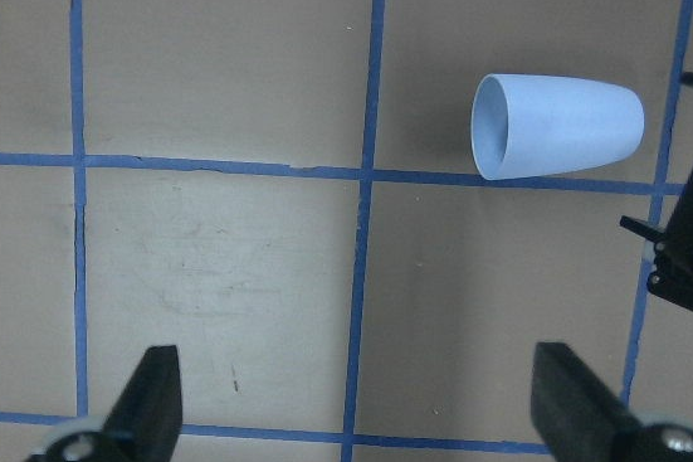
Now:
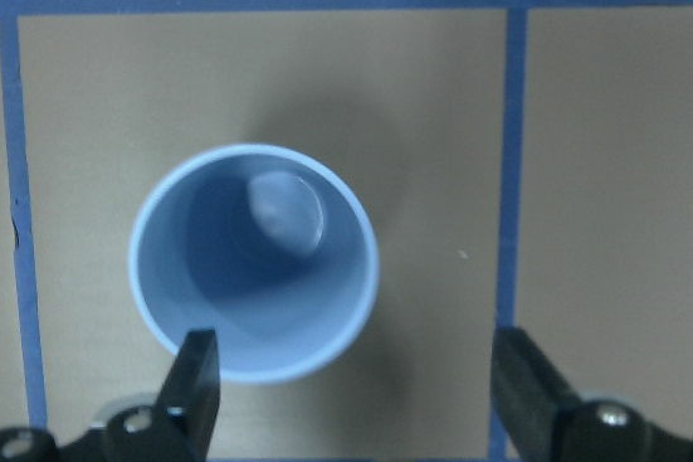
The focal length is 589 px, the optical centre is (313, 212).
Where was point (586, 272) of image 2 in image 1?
[431, 46]
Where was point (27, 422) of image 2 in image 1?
[69, 126]
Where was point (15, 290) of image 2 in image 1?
[68, 35]
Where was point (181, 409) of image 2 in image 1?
on the gripper
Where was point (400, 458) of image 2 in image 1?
[308, 165]
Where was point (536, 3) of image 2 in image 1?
out of view
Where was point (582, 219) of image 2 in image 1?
[430, 10]
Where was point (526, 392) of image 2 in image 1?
on the gripper
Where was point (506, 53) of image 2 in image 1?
out of view
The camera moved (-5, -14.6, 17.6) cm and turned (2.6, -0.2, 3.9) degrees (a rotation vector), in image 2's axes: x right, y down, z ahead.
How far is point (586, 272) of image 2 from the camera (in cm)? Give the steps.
In image 1: (431, 46)
Lens distortion: small
Without the rotation = (431, 46) rotated by (-2.6, 0.2, -3.9) degrees = (421, 67)
Disparity in y = 67 − 272 = -205 px
Pixels from centre = 67 − 212 = -145 px
Depth = (focal length × move down − pixels from centre × move ahead) ÷ disparity = (589 × (-14.6) − (-145) × 17.6) ÷ (-205) = (-8599.4 − (-2552)) ÷ (-205) = -6047.4 ÷ (-205) = 29.5 cm
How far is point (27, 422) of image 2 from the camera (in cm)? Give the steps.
In image 1: (69, 126)
Lens distortion: small
Without the rotation = (69, 126) rotated by (-2.6, 0.2, -3.9) degrees = (68, 170)
Disparity in y = 170 − 422 = -252 px
Pixels from centre = 170 − 212 = -42 px
Depth = (focal length × move down − pixels from centre × move ahead) ÷ disparity = (589 × (-14.6) − (-42) × 17.6) ÷ (-252) = (-8599.4 − (-739.2)) ÷ (-252) = -7860.2 ÷ (-252) = 31.2 cm
